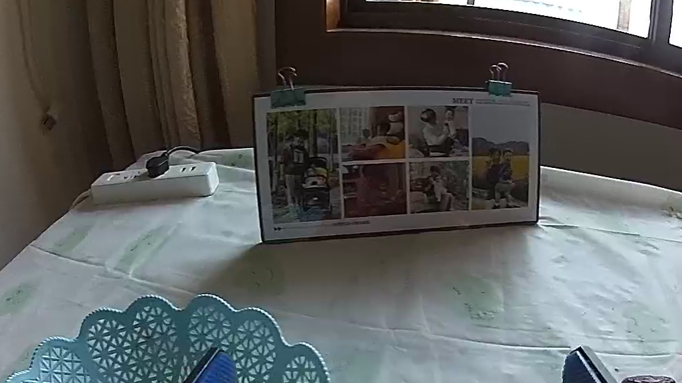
Judging by the image, how wide do you think the photo board is (cm)? Number only. -> 14.1
I want the one farther from the camera, the blue basket or the photo board. -> photo board
